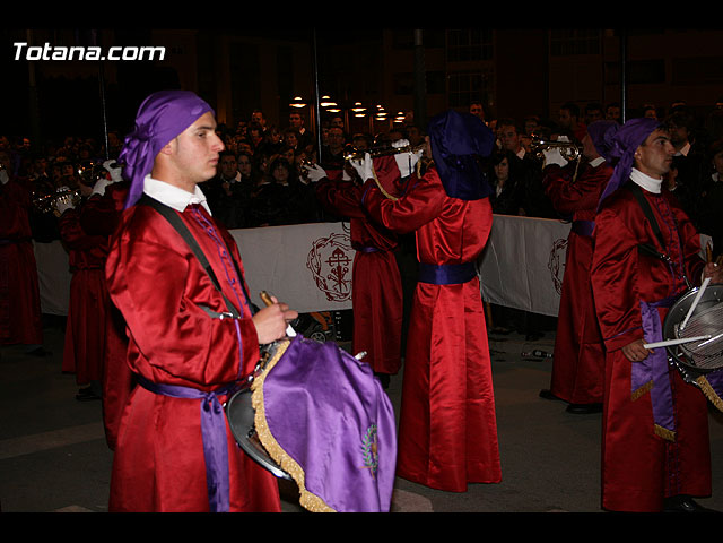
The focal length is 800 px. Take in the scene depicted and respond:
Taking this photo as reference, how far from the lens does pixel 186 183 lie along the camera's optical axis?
2779 mm

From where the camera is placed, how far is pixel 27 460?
18.2 feet

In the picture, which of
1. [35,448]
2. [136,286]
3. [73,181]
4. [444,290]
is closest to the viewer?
[136,286]

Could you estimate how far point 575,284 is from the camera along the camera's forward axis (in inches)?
244

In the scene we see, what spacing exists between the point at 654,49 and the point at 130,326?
38829 mm

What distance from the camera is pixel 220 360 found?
8.36ft

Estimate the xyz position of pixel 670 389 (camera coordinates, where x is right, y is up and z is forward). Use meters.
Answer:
(1.59, -0.61, 4.10)

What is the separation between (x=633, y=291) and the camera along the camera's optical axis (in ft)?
13.1

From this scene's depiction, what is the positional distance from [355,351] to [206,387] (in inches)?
171

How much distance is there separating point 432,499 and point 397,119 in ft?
109

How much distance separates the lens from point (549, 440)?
555 cm

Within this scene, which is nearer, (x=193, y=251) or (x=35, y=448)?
(x=193, y=251)

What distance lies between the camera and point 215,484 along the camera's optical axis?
2.71 meters

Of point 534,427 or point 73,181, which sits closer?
point 534,427

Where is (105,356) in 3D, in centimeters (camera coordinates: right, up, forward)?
(-176, -59, 549)

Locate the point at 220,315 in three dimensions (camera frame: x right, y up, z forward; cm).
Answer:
(-47, -15, 267)

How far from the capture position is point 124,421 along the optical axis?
277 cm

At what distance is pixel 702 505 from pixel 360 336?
3224 millimetres

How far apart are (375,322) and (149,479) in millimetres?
4290

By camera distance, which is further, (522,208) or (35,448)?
(522,208)

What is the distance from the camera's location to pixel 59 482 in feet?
16.9

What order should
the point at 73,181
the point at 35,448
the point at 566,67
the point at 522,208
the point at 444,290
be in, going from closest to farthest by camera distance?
1. the point at 444,290
2. the point at 35,448
3. the point at 73,181
4. the point at 522,208
5. the point at 566,67

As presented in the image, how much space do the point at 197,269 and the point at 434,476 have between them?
2653 millimetres
